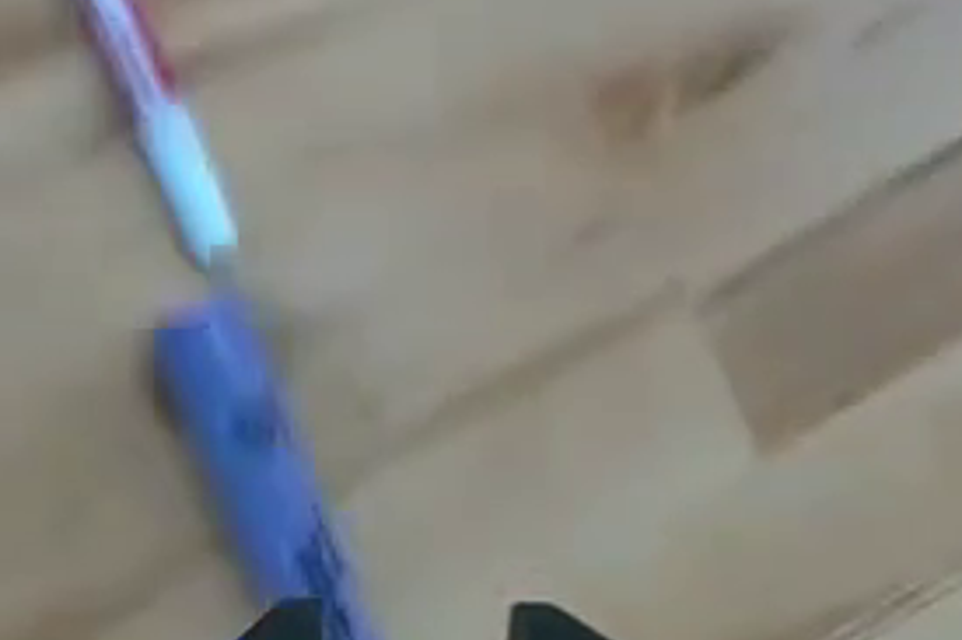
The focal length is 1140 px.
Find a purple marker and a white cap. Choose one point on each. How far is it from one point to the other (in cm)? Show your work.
Purple marker: pixel (225, 396), depth ≈ 20.2 cm
White cap: pixel (169, 138), depth ≈ 20.7 cm
Offset in the image plane ≈ 4.9 cm
Depth offset = 20.7 − 20.2 = 0.5 cm
Distance = √(offset in the image plane² + depth offset²) = √(4.9² + 0.5²) = 4.9 cm
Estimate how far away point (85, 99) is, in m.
0.208
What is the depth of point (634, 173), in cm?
24.0
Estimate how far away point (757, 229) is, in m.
0.248
